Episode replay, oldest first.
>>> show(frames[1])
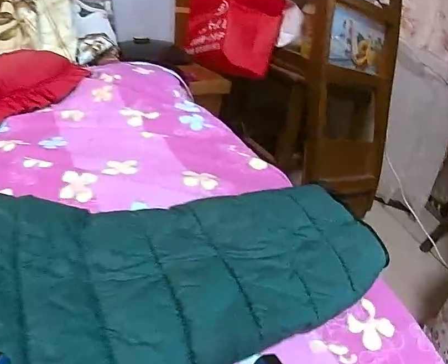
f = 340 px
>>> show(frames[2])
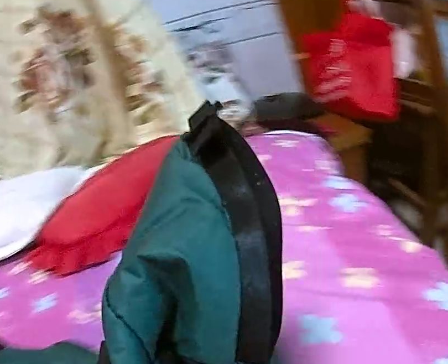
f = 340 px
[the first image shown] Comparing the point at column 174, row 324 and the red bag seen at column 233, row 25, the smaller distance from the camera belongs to the point at column 174, row 324.
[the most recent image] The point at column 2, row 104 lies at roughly 0.810 meters from the camera.
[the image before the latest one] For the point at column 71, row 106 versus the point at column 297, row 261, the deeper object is the point at column 71, row 106.
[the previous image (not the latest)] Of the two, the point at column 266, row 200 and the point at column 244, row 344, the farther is the point at column 266, row 200.
